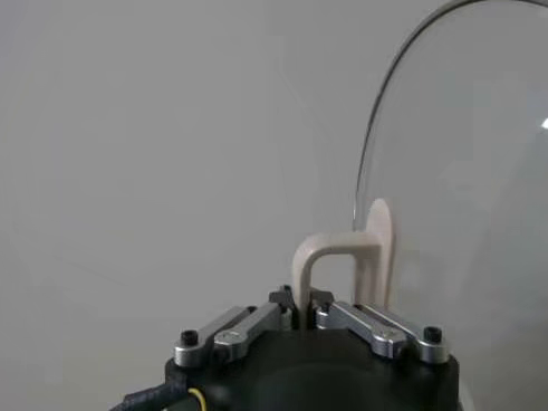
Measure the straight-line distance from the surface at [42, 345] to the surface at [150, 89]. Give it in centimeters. ~65.7 centimeters
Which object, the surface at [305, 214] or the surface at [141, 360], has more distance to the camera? My answer is the surface at [141, 360].
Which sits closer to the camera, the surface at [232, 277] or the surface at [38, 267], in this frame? The surface at [232, 277] is closer.
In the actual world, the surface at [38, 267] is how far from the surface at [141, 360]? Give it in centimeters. approx 29.8 centimeters
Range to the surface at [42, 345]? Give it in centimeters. Looks like 85.1 centimeters.
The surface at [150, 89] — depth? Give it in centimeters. It's 62.0 centimeters away.
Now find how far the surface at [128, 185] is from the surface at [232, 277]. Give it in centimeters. Estimated: 25.7 centimeters.
